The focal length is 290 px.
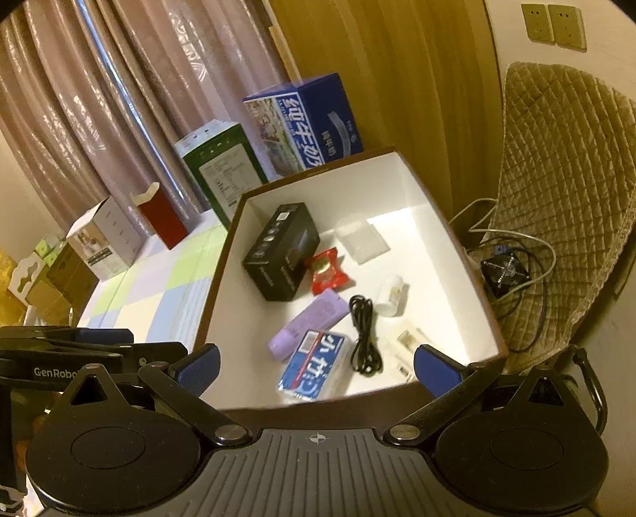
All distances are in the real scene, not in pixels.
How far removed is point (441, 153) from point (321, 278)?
537 mm

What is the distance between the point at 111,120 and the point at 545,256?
1.87 meters

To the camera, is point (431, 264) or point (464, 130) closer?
point (431, 264)

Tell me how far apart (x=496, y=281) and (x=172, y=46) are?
5.260 ft

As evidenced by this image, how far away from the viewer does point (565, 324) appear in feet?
1.53

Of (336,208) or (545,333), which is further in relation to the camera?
(545,333)

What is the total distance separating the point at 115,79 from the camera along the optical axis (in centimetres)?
97.9

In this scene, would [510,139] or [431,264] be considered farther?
[510,139]

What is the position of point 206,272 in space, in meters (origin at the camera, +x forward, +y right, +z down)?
(0.542, -0.210, -0.006)

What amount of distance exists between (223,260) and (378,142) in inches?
19.85

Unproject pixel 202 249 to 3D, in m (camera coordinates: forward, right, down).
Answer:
(0.614, -0.249, -0.058)

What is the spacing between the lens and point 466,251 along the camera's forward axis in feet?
2.57

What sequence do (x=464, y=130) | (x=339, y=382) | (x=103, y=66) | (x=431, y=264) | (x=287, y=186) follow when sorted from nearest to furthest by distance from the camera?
1. (x=339, y=382)
2. (x=431, y=264)
3. (x=287, y=186)
4. (x=464, y=130)
5. (x=103, y=66)

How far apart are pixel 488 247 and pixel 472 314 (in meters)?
0.65

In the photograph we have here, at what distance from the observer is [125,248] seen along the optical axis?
27.33 inches

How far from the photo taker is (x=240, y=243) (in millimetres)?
390

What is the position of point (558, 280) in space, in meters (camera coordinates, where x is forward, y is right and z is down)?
(0.498, 0.531, 0.012)

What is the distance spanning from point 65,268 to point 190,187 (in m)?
0.79

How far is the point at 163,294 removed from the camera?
0.55 meters

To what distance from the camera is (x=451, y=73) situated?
0.54 m

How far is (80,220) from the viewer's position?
2.042ft

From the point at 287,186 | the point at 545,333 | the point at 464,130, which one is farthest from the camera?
the point at 464,130

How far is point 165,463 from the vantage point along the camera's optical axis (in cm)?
4.3
